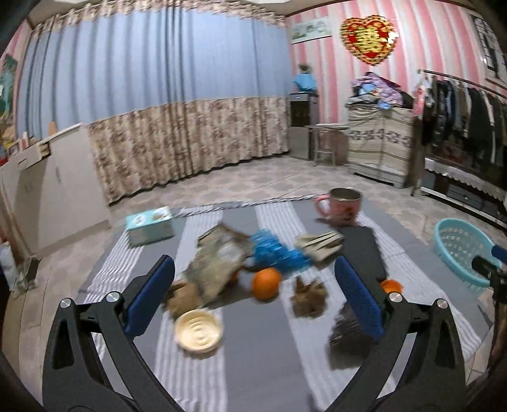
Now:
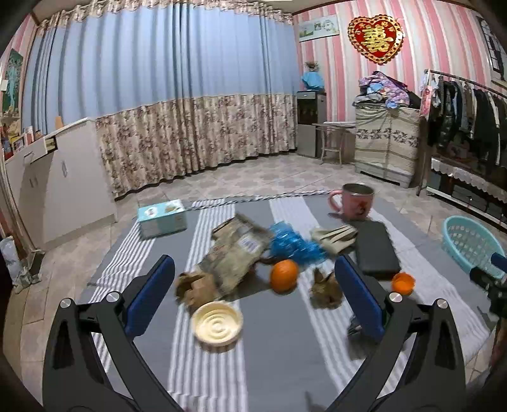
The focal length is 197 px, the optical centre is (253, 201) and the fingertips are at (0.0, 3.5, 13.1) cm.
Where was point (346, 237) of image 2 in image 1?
[332, 244]
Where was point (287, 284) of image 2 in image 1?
[268, 293]
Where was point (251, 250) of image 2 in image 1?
[232, 259]
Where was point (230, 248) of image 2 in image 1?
[212, 257]
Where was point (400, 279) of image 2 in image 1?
[387, 286]
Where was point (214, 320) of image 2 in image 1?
[195, 327]
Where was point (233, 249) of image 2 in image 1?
[215, 257]
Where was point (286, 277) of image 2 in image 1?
[267, 286]
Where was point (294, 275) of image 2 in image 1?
[275, 283]
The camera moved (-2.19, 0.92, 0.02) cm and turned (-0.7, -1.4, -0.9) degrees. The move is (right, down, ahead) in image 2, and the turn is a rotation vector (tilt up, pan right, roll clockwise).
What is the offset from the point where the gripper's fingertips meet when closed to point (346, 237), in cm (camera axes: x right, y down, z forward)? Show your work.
Match in image 1: (332, 244)
Lens distortion: small
With the camera's turn undone = (332, 244) rotated by (0.7, 1.4, 0.9) degrees = (337, 243)
Parallax in x = 337 - 346 = -9 px, too small to triangulate
Depth by eye: about 32.9 cm
Right of the camera: about 17.1 cm
Down from the camera: about 6.6 cm
Offset = (right, down, depth) - fingertips = (17.1, 6.6, 32.9) - (0.0, 3.5, 13.1) = (17.1, 3.1, 19.8) cm
Between the fingers? no
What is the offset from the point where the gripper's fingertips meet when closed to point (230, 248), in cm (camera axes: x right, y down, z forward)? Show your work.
Match in image 1: (212, 257)
Lens distortion: too large to triangulate
Depth by eye: about 28.4 cm
Right of the camera: about -3.4 cm
Down from the camera: about 6.9 cm
Offset = (right, down, depth) - fingertips = (-3.4, 6.9, 28.4) - (0.0, 3.5, 13.1) = (-3.4, 3.4, 15.3) cm
Between the fingers? no
